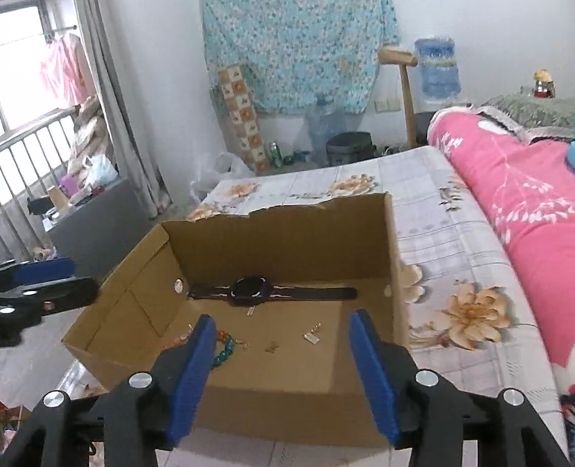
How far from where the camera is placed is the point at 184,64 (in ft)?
6.07

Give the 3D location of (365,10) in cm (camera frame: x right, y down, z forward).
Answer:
(50.2, -142.0, 155.8)

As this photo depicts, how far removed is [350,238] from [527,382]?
242 mm

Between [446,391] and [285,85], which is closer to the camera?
[446,391]

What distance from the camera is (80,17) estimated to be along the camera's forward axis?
1.24 meters

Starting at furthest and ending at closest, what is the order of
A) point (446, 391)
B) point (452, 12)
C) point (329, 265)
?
point (452, 12) → point (329, 265) → point (446, 391)

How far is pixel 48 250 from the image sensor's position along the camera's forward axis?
6.319 feet

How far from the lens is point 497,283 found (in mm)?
281

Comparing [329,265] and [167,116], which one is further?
[167,116]

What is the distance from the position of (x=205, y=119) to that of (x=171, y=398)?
7.401ft

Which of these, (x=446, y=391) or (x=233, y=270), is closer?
(x=446, y=391)

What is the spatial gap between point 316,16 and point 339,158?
3.231 feet

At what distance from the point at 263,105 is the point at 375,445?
219.8 centimetres

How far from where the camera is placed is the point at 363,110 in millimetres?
1928

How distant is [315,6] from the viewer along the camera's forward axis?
5.315ft

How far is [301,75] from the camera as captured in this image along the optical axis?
1.92m

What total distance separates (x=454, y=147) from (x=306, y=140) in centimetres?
163.9

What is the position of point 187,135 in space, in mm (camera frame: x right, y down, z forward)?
(-667, -664, 1942)

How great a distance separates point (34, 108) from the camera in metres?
1.91

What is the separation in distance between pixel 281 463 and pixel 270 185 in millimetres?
603

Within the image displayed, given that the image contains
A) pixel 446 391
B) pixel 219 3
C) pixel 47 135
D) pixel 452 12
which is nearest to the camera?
pixel 446 391

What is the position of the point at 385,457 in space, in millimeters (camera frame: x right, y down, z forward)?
(79, 176, 190)

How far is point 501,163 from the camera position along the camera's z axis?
453 mm
